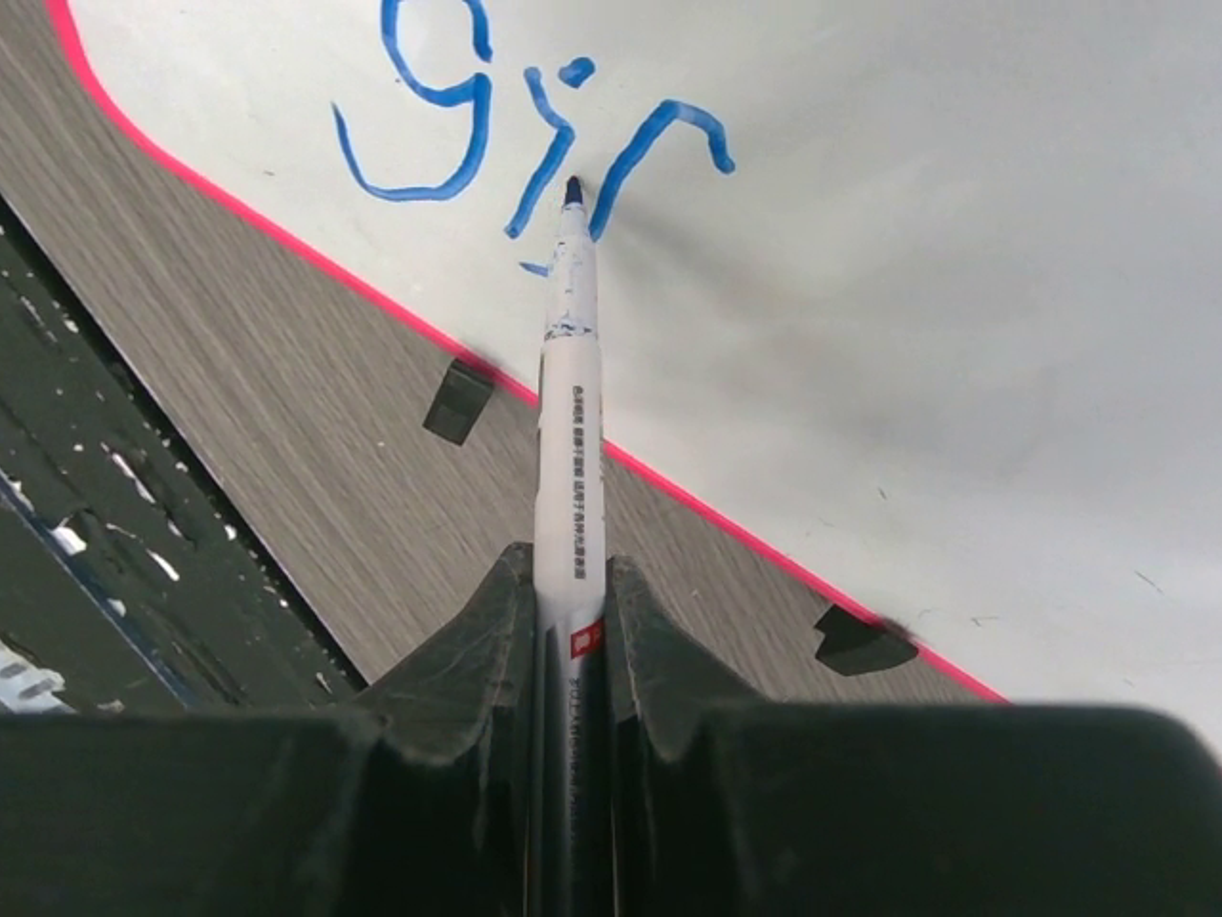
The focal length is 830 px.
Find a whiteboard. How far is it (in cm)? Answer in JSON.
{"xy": [1001, 230], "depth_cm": 11.7}
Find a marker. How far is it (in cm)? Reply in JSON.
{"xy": [568, 868], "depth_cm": 9.3}
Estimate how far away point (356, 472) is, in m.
0.273
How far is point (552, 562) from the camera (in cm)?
11.6
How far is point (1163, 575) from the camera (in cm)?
16.4
